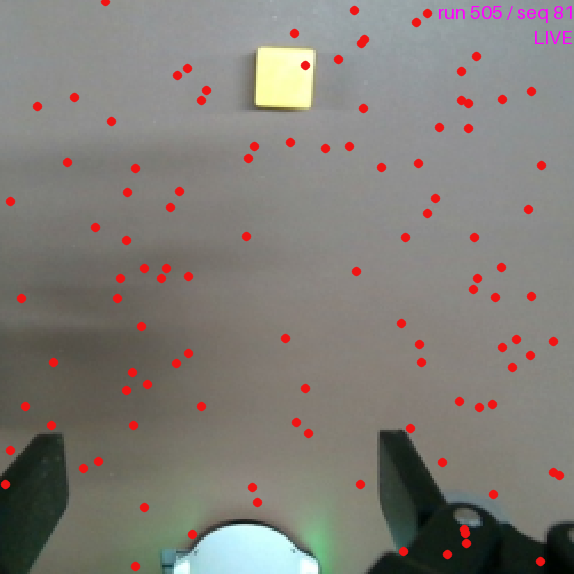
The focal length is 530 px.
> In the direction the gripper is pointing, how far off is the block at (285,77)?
12.4 inches
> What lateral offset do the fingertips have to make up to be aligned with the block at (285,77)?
1.5 inches right
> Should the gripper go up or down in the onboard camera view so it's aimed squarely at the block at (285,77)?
up
